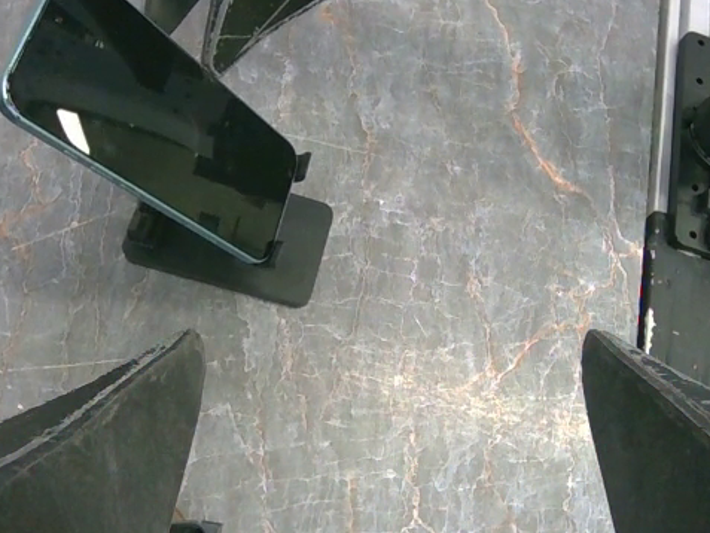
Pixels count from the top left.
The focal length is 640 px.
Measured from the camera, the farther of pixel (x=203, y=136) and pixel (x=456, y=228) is pixel (x=456, y=228).
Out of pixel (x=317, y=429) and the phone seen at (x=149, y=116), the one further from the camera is pixel (x=317, y=429).
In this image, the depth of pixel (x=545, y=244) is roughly 44.0 cm.
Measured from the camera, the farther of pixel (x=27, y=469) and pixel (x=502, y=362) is pixel (x=502, y=362).
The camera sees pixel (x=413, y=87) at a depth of 46.4 cm.
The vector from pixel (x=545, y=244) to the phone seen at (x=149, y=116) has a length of 27.6 cm.
